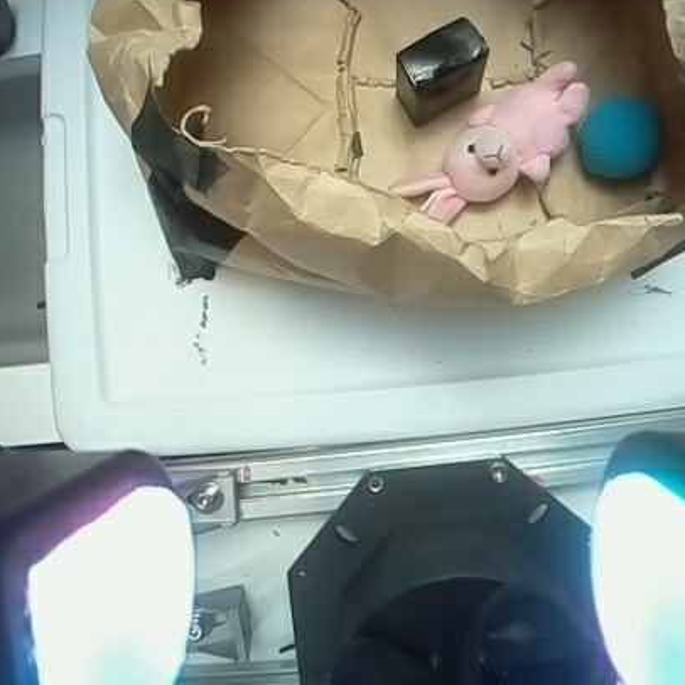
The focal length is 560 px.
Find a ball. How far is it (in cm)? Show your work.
Position in the image: (621, 135)
Endpoints: (579, 139), (662, 139)
Size in the image = 662 - 579 = 83 px
Actual size: about 3.9 cm
Depth = focal length * actual size / size in the image = 560 * 3.9 / 83 = 26.3 cm
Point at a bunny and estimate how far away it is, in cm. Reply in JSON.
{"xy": [495, 154], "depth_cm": 26.4}
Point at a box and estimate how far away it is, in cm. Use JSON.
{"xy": [439, 68], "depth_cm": 26.1}
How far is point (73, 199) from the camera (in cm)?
29.4
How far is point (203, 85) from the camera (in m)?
0.298
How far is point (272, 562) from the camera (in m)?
0.275
